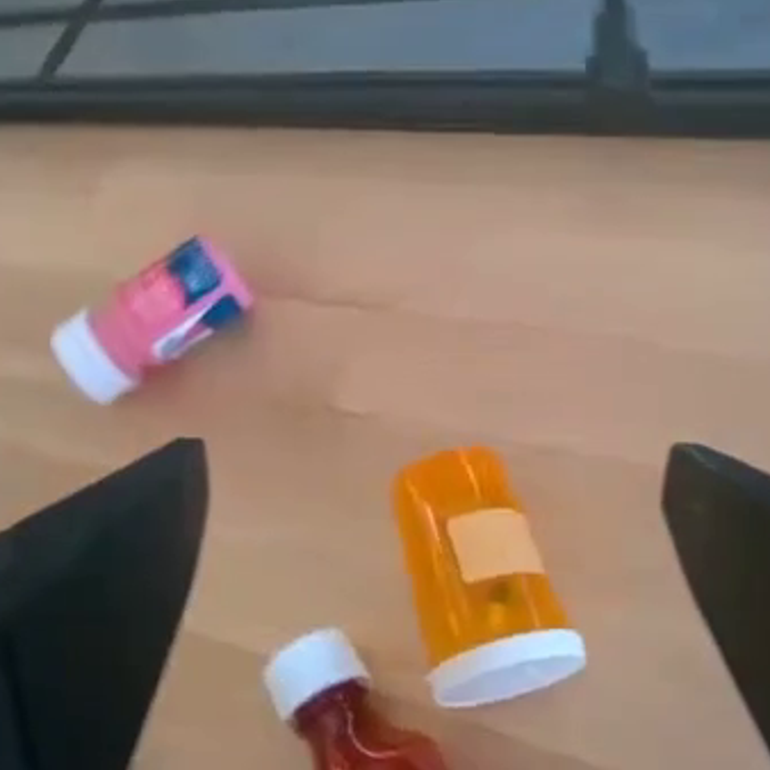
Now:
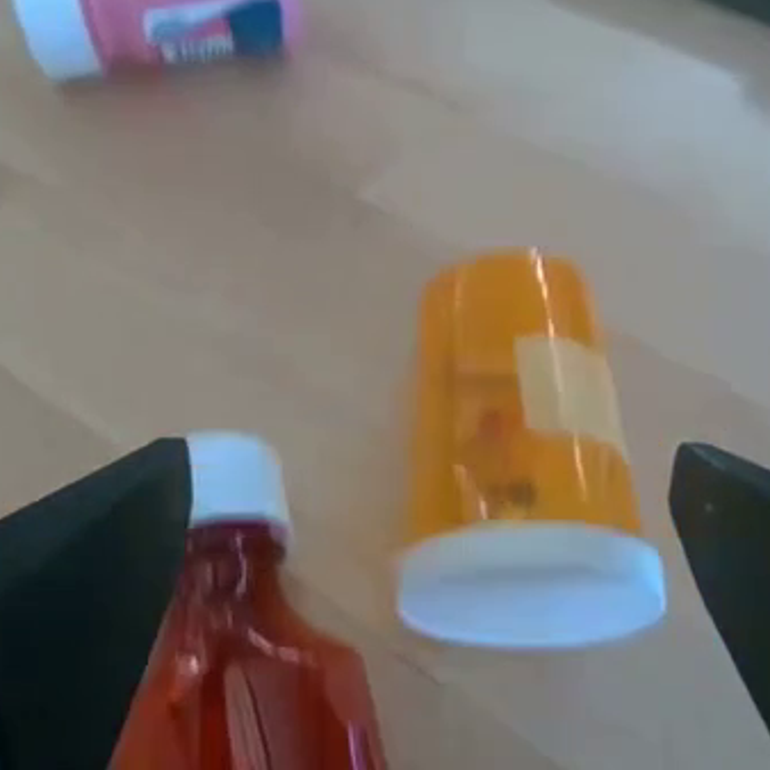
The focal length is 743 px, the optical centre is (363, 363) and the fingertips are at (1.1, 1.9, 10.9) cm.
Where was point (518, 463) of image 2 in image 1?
[482, 602]
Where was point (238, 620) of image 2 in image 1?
[357, 747]
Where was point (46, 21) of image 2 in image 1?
[88, 372]
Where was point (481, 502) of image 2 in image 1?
[467, 633]
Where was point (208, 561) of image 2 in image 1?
[327, 715]
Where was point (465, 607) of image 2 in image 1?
[474, 689]
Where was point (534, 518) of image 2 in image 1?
[500, 635]
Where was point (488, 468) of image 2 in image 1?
[466, 609]
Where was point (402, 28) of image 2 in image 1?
[320, 255]
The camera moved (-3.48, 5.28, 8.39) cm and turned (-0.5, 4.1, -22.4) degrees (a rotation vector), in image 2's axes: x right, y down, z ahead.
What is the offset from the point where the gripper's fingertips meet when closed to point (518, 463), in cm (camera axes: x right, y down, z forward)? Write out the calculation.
Match in image 1: (482, 602)
Lens distortion: small
With the camera's turn undone = (482, 602) rotated by (0.5, -4.1, 22.4) degrees = (331, 611)
Parallax in x = 331 - 518 = -187 px
Pixels from centre = 331 - 363 = -32 px
Depth = (focal length * move right - pixels from centre * move ahead) / parallax = (743 * (-3.48) - (-32) * 8.39) / (-187) = (-2585.64 - (-268.48)) / (-187) = -2317.16 / (-187) = 12.4 cm
Right of the camera = (x - centre x) * depth / focal length = (518 - 363) * 12.4 / 743 = 2.6 cm
Down from the camera = (y - centre y) * depth / focal length = (463 - 363) * 12.4 / 743 = 1.7 cm
From the fingertips = (right, down, depth) - fingertips = (2.6, 1.7, 12.4) - (1.1, 1.9, 10.9) = (1.5, -0.2, 1.5) cm
Is that point where the fingertips would close? maybe
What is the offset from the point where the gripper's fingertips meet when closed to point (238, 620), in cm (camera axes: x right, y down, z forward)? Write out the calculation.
Match in image 1: (357, 747)
Lens distortion: small
With the camera's turn undone = (357, 747) rotated by (0.5, -4.1, 22.4) degrees = (159, 701)
Parallax in y = 701 - 620 = 81 px
Pixels from centre = 701 - 363 = 338 px
Depth = (focal length * move down - pixels from centre * move ahead) / parallax = (743 * 5.28 - 338 * 8.39) / 81 = (3923.04 - 2835.82) / 81 = 1087.22 / 81 = 13.4 cm
Right of the camera = (x - centre x) * depth / focal length = (238 - 363) * 13.4 / 743 = -2.3 cm
Down from the camera = (y - centre y) * depth / focal length = (620 - 363) * 13.4 / 743 = 4.6 cm
From the fingertips = (right, down, depth) - fingertips = (-2.3, 4.6, 13.4) - (1.1, 1.9, 10.9) = (-3.4, 2.7, 2.5) cm
Is that point where the fingertips would close? no
